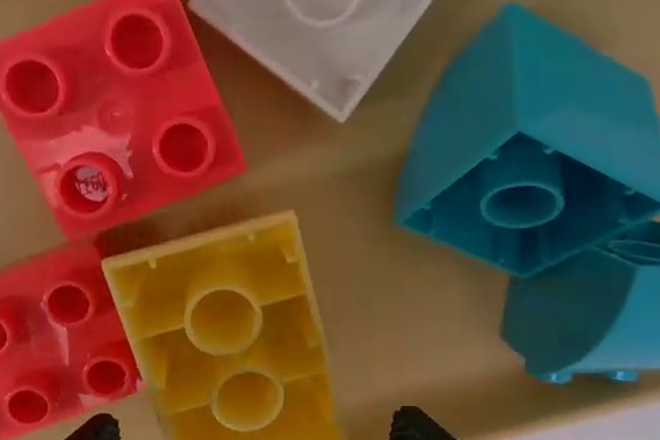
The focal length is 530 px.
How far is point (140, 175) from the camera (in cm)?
8.6
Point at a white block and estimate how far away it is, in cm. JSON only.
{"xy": [341, 2], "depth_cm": 8.7}
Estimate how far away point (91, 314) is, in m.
0.099
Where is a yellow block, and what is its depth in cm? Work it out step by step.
Pixel: (232, 357)
Opposite edges: (146, 379), (320, 332)
Size in pixels = sqrt((320 - 146)^2 + (379 - 332)^2) = 180 px
True size ≈ 3.2 cm
Depth = focal length * true size / size in pixels = 530 * 3.2 / 180 = 9.4 cm
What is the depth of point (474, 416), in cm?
12.4
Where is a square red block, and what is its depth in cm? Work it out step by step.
Pixel: (110, 107)
Opposite edges: (69, 13), (155, 208)
Size in pixels = sqrt((155 - 69)^2 + (208 - 13)^2) = 213 px
True size ≈ 3.2 cm
Depth = focal length * true size / size in pixels = 530 * 3.2 / 213 = 8.0 cm
